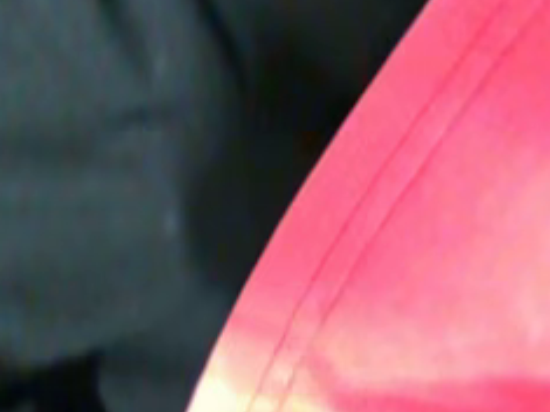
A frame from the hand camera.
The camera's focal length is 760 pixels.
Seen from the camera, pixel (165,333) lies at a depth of 0.18 metres.
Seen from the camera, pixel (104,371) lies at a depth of 0.17 metres.
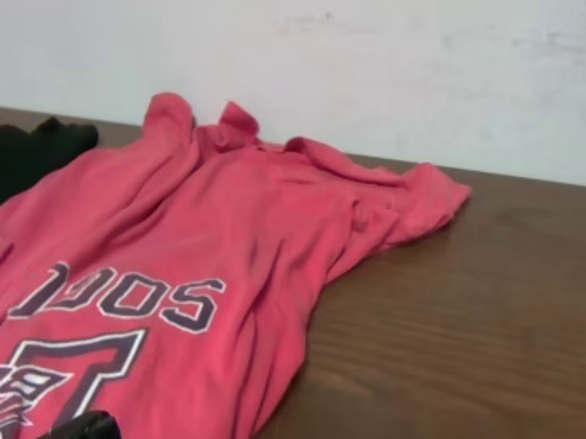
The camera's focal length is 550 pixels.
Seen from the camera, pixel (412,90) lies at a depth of 0.57 metres.
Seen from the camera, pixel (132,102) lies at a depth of 0.67 metres.
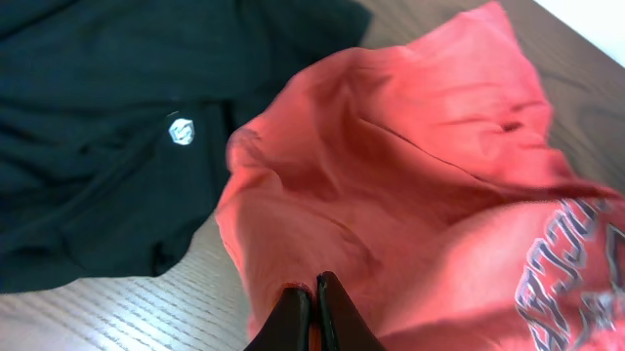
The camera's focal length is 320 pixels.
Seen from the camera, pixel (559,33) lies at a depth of 0.40 metres.
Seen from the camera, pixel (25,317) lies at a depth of 0.22 metres.
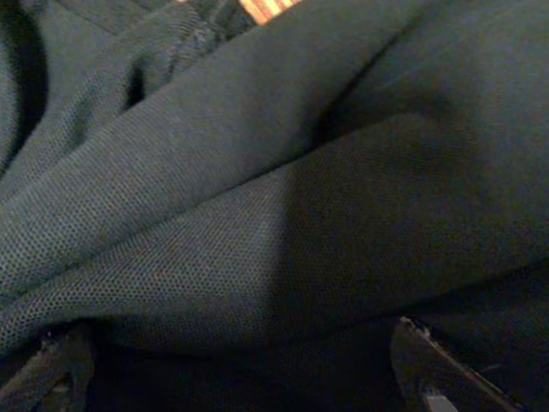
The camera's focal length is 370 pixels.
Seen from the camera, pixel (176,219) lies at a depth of 0.09 metres.
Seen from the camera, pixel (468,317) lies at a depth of 0.11 metres.
